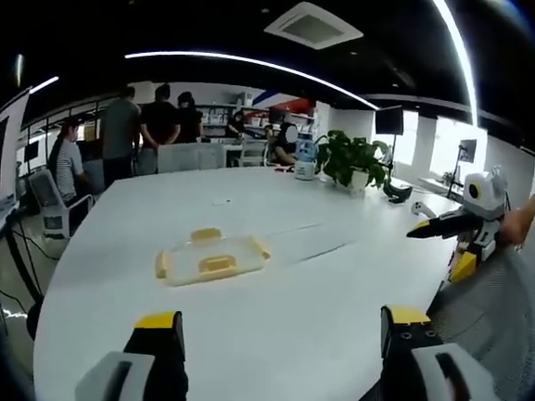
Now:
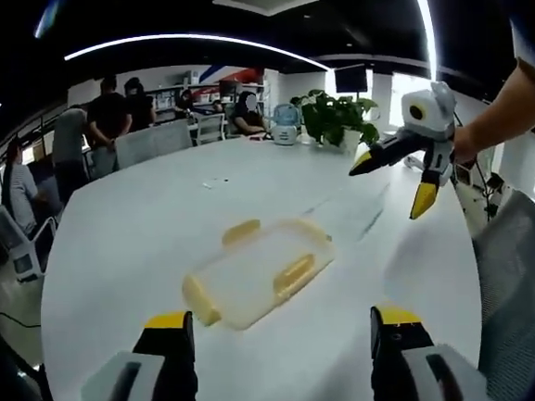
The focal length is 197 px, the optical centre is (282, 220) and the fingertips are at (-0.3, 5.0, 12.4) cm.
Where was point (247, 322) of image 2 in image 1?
[177, 283]
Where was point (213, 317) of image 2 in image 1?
[162, 273]
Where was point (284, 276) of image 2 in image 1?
[205, 262]
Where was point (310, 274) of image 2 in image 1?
[230, 270]
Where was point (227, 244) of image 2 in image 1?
[194, 241]
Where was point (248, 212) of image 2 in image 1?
[225, 225]
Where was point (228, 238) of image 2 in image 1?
[195, 236]
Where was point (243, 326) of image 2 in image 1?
[174, 284]
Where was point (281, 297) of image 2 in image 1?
[204, 276]
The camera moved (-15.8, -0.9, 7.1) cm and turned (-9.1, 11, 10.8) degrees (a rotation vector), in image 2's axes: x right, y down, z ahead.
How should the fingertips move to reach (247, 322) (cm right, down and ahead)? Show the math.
In image 1: (177, 283)
Lens distortion: too large to triangulate
Estimated depth ≈ 17.4 cm
Right of the camera ≈ -3.5 cm
Down from the camera ≈ 10.1 cm
Offset = (right, down, depth) − fingertips = (-3.5, 10.1, 17.4) − (-0.3, 5.0, 12.4) = (-3.2, 5.1, 5.0) cm
Between the fingers? no
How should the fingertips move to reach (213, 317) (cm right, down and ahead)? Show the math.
In image 1: (162, 273)
Lens distortion: too large to triangulate
Estimated depth ≈ 16.7 cm
Right of the camera ≈ -6.7 cm
Down from the camera ≈ 9.4 cm
Offset = (right, down, depth) − fingertips = (-6.7, 9.4, 16.7) − (-0.3, 5.0, 12.4) = (-6.4, 4.4, 4.3) cm
Between the fingers? no
